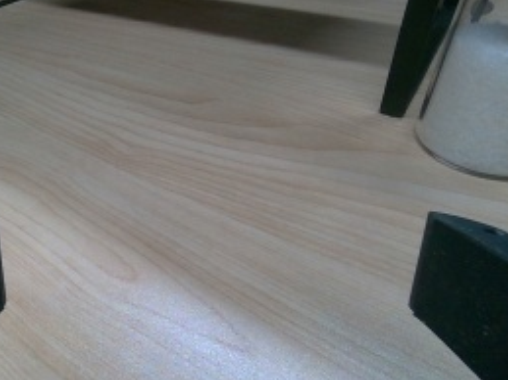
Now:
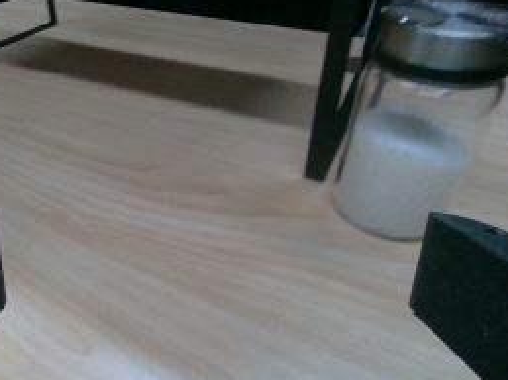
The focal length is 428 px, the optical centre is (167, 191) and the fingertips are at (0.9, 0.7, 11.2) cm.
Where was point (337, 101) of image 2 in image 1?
[423, 39]
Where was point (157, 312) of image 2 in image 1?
[212, 242]
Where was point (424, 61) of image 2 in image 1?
out of view
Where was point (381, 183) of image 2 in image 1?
[485, 106]
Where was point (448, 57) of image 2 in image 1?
out of view
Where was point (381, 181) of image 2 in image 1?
[485, 103]
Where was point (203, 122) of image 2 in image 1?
[261, 58]
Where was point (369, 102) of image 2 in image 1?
[474, 12]
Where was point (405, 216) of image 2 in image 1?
out of view
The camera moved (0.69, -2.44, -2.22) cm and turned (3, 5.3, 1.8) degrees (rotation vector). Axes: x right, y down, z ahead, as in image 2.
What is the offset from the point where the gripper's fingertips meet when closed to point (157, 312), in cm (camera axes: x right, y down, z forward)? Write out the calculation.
Same point in image 1: (212, 242)
Lens distortion: small
With the camera's turn undone = (212, 242) rotated by (-3, -5.3, -1.8) degrees = (174, 264)
Shift in y = 264 - 312 = -48 px
Pixels from centre = 264 - 191 = 73 px
Depth = (focal length · move down - pixels from centre · move ahead) / shift = (428 · (-2.44) - 73 · (-2.22)) / (-48) = (-1044.32 - (-162.06)) / (-48) = -882.26 / (-48) = 18.4 cm
Right of the camera = (x - centre x) · depth / focal length = (157 - 167) · 18.4 / 428 = -0.4 cm
Down from the camera = (y - centre y) · depth / focal length = (312 - 191) · 18.4 / 428 = 5.2 cm
Offset = (right, down, depth) - fingertips = (-0.4, 5.2, 18.4) - (0.9, 0.7, 11.2) = (-1.3, 4.5, 7.2) cm
Is that point where the fingertips would close? no
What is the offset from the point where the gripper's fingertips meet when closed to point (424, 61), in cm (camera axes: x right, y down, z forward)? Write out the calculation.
Same point in image 1: out of view, so can't triangulate
Estimated depth ≈ 17.3 cm
Right of the camera = (x - centre x) · depth / focal length = (424 - 167) · 17.3 / 428 = 10.4 cm
Down from the camera = (y - centre y) · depth / focal length = (61 - 191) · 17.3 / 428 = -5.3 cm
Offset = (right, down, depth) - fingertips = (10.4, -5.3, 17.3) - (0.9, 0.7, 11.2) = (9.5, -6.0, 6.1) cm
Is that point where the fingertips would close? no
